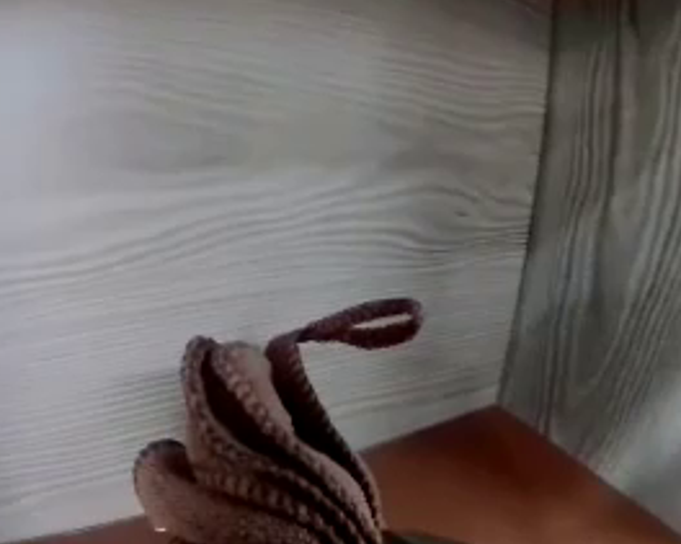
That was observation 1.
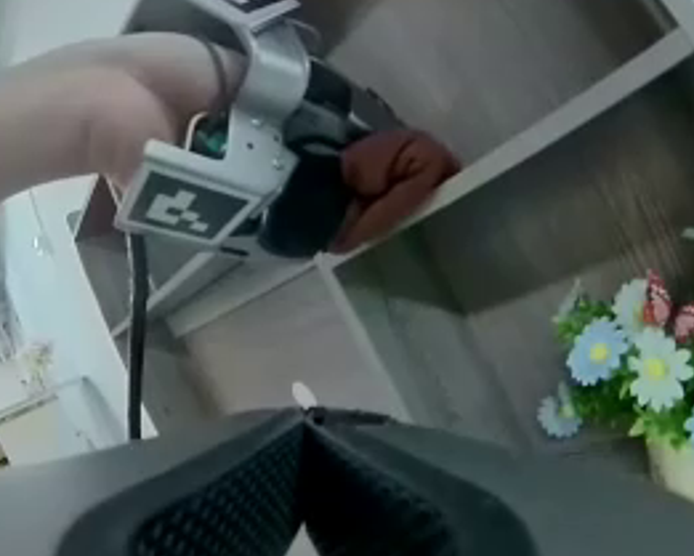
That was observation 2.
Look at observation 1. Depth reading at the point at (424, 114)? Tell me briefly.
Depth: 13.7 centimetres.
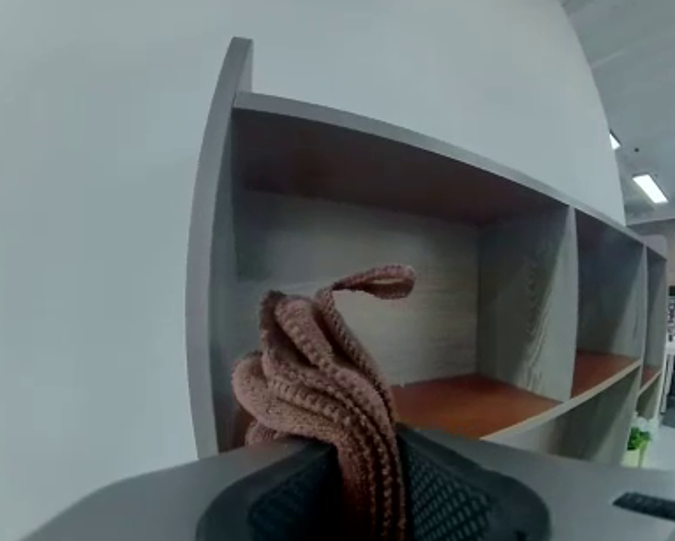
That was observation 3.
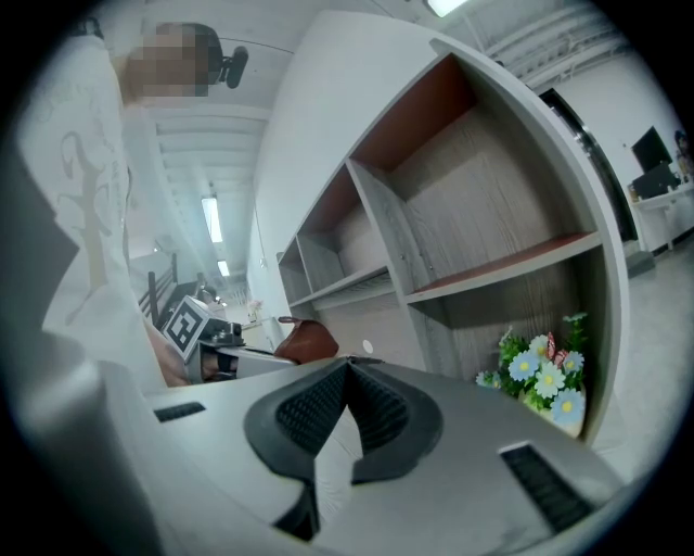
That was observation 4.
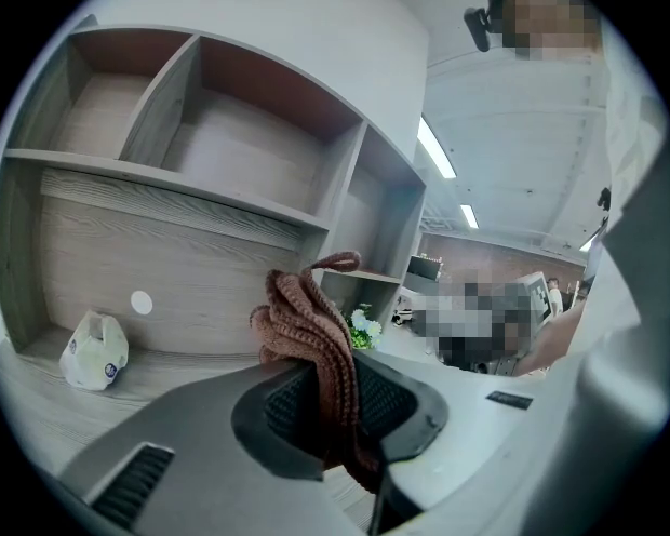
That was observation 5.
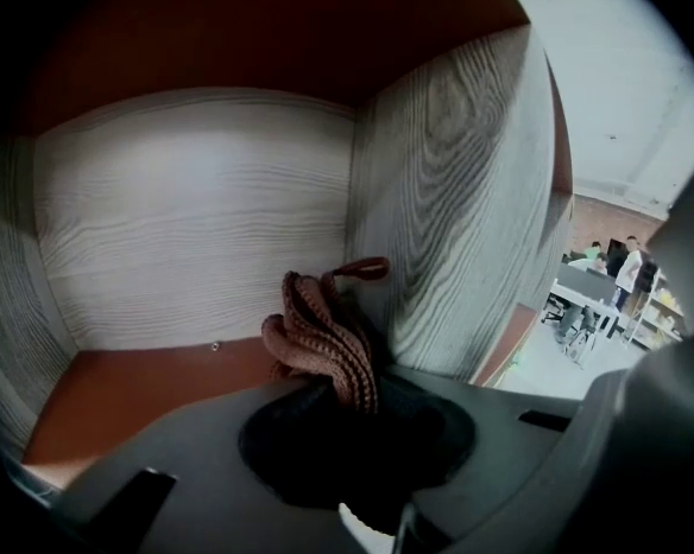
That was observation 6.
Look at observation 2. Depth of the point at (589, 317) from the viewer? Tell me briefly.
I'd estimate 27.3 centimetres.
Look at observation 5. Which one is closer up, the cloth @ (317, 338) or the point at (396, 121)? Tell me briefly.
It looks like the cloth @ (317, 338) is nearer.
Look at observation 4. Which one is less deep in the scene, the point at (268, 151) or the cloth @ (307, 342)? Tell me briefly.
The closer one is the cloth @ (307, 342).
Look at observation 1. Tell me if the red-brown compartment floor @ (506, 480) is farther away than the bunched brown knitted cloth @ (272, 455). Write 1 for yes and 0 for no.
1
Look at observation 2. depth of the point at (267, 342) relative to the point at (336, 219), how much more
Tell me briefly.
by 39.3 centimetres
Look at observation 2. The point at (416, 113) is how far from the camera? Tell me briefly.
Around 35.5 centimetres.
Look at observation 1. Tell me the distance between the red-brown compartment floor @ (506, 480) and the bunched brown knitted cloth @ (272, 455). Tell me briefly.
Just about 11.7 centimetres.
